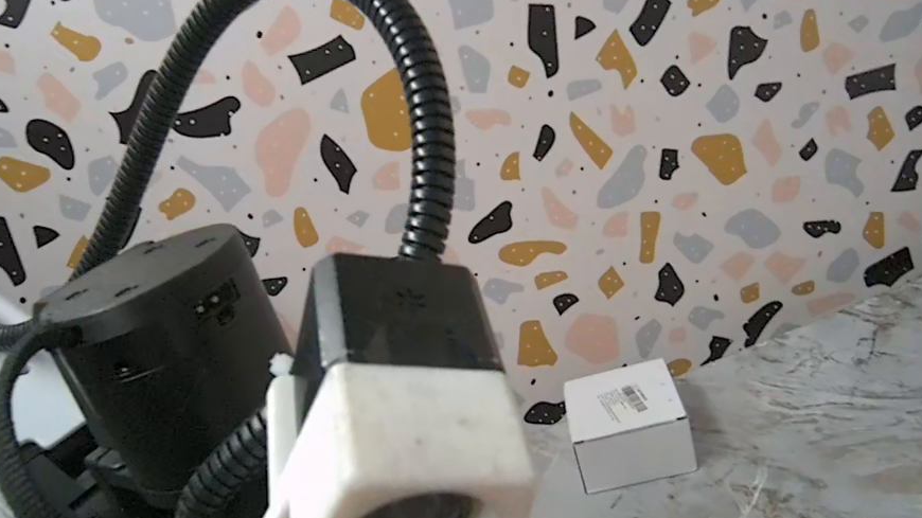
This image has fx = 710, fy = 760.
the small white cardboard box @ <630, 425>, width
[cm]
roughly 9.0cm
